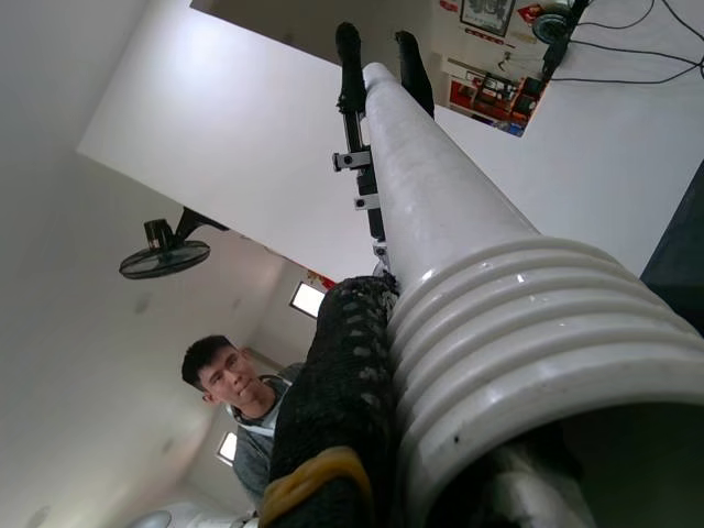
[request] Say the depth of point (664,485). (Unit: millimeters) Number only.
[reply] 83
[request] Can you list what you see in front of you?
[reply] I see a large white ribbed tube, black textured gripper parts, a person, a wall-mounted fan, small bright windows, dark cables and some framed decoration on a wall.
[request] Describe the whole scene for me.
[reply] The view is tilted inside a pale-walled room, with a glossy white tube with ribbed rings filling much of the right side and black textured gripper parts beside it. A dark-haired person in a grey top is at the lower left, below a fan mounted on the wall. Red decorations, a framed picture and loose cables show near the top right.
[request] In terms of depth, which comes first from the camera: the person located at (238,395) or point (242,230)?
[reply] person located at (238,395)
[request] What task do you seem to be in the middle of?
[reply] I seem to be handling or holding a white ribbed tube-like object, though the purpose isn't clear from this view.
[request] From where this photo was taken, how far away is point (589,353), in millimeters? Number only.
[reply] 65
